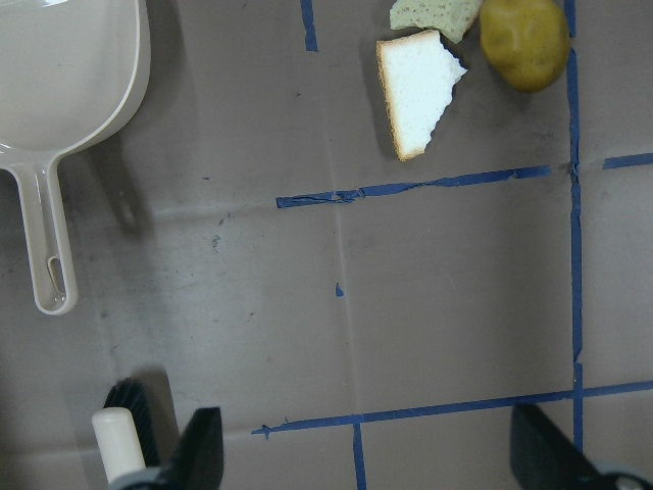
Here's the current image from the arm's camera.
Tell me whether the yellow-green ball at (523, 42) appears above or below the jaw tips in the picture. Above.
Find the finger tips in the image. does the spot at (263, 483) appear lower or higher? Lower.
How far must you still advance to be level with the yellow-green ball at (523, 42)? 0.245 m.
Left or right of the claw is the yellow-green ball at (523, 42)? Right.
